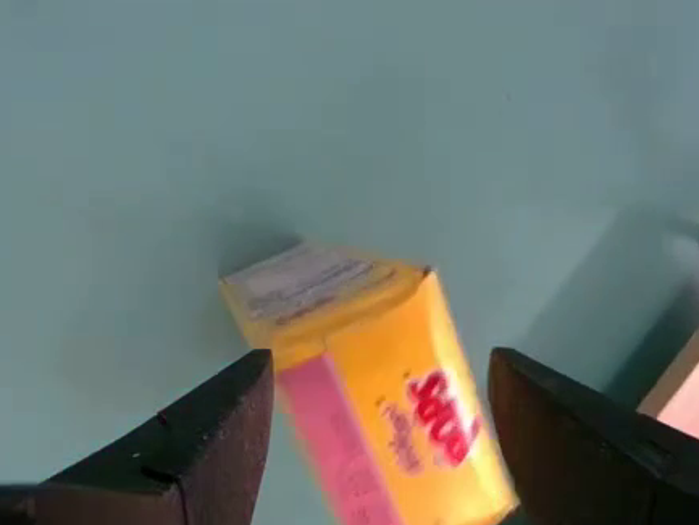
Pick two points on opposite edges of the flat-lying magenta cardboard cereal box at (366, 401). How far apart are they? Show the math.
True size: about 4.4 cm
Edges: (298, 436), (462, 353)
Size in the image = sqrt((462 - 298)^2 + (436 - 353)^2) = 184 px
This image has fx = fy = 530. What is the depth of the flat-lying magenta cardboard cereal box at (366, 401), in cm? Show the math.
Depth = focal length * true size / size in the image = 530 * 4.4 / 184 = 12.7 cm
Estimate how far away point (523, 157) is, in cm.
26.7
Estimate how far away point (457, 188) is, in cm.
25.7
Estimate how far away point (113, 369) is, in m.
0.218
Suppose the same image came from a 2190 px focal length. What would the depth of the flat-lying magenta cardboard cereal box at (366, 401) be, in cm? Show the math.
Depth = focal length * true size / size in the image = 2190 * 4.4 / 184 = 52.4 cm
